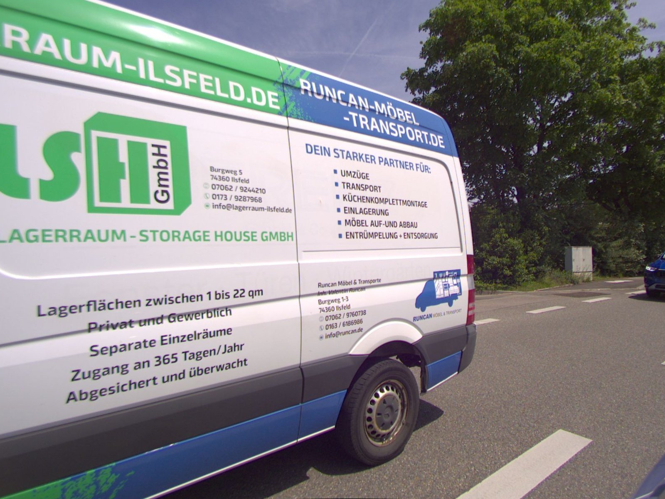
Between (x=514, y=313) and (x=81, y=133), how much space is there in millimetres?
9016

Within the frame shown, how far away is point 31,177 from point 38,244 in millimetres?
256

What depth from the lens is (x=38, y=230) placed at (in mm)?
1676

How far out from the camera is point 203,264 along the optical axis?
2086mm

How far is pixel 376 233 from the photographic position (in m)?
2.81

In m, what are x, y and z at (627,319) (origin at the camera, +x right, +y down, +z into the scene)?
(5.99, 1.38, 8.13)

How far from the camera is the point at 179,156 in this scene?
2.06 metres

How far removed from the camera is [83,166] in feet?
5.89

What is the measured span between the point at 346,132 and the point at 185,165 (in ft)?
3.71

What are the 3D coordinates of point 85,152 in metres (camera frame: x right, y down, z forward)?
(-1.05, -0.40, 1.81)

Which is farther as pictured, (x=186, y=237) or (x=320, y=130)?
(x=320, y=130)

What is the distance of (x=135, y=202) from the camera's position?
6.28 ft

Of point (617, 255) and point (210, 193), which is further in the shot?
point (617, 255)

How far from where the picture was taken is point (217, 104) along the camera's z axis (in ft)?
7.20

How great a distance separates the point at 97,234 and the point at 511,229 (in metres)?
15.2

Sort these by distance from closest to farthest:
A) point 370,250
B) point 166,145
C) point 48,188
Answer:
point 48,188, point 166,145, point 370,250

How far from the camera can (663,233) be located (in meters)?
18.6

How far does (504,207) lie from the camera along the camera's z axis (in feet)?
53.8

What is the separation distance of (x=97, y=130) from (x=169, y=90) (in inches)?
15.5

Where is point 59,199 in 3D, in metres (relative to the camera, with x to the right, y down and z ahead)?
(-1.11, -0.19, 1.73)

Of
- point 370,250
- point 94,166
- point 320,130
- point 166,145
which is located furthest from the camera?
point 370,250

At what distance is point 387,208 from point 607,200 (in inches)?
849

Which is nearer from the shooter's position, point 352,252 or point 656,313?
point 352,252
